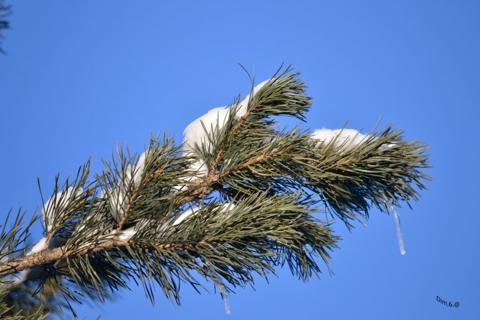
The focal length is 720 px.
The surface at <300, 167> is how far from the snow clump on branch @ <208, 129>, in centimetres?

Around 13.7 centimetres, point to point.

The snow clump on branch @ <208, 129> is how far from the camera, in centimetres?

Close to 97.3 centimetres.

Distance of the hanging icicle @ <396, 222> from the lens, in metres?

The depth is 1.003 metres.

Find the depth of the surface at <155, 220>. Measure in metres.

0.849 metres.

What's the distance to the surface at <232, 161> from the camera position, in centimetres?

Close to 92.6 centimetres.

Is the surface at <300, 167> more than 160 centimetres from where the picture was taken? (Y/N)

N.

